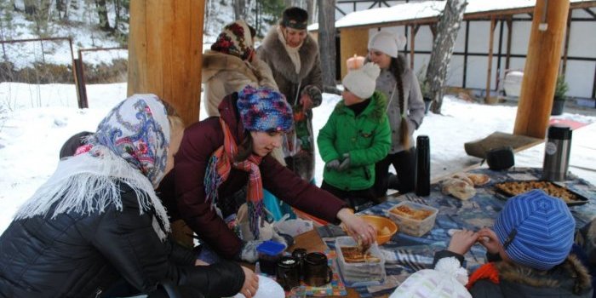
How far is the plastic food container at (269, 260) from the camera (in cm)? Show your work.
Endpoints: (271, 239), (271, 276)
True size ≈ 14.1 cm
Apparent size = 276 - 239 = 37 px
Focal length ≈ 440 px
Depth = focal length × true size / apparent size = 440 × 14.1 / 37 = 167.7 cm
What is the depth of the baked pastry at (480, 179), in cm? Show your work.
Endpoints: (468, 178), (490, 178)
True size ≈ 14.1 cm
Apparent size = 490 - 468 = 22 px
Depth = focal length × true size / apparent size = 440 × 14.1 / 22 = 282.0 cm
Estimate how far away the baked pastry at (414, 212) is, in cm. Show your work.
Endpoints: (391, 208), (431, 215)
True size ≈ 20.0 cm
Apparent size = √((431 - 391)² + (215 - 208)²) = 41 px
Depth = focal length × true size / apparent size = 440 × 20.0 / 41 = 214.6 cm
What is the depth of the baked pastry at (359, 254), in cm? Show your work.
Endpoints: (343, 257), (378, 257)
True size ≈ 13.9 cm
Apparent size = 378 - 343 = 35 px
Depth = focal length × true size / apparent size = 440 × 13.9 / 35 = 174.7 cm
